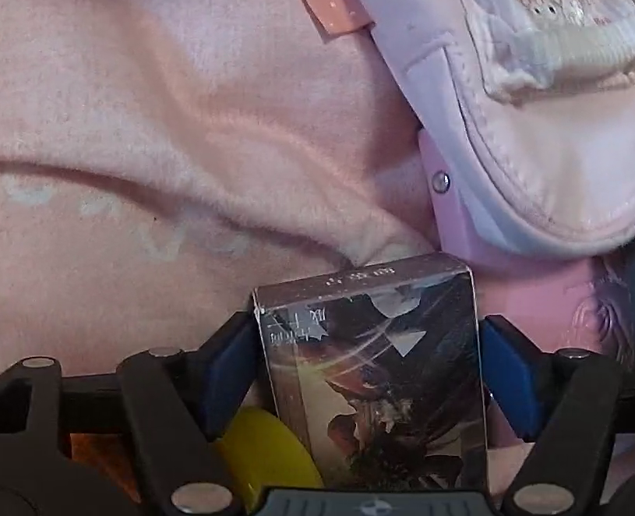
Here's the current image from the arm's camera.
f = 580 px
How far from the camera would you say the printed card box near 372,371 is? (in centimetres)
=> about 12.8 centimetres
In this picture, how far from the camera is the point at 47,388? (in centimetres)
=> about 8.6 centimetres
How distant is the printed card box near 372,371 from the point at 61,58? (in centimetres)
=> about 10.1 centimetres
